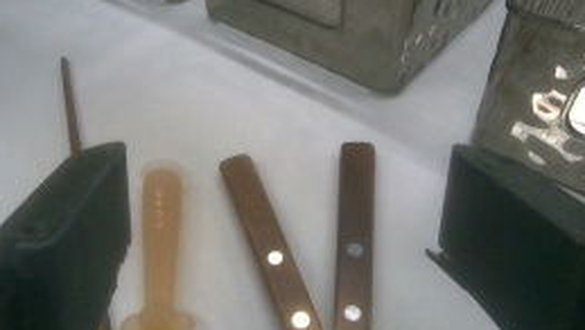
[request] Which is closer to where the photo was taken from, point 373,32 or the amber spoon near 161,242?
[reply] amber spoon near 161,242
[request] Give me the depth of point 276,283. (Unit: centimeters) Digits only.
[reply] 19
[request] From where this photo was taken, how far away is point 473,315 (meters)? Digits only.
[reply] 0.19
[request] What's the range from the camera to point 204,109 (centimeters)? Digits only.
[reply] 27
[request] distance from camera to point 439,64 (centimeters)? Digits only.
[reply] 30
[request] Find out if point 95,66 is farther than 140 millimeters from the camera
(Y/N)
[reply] Y
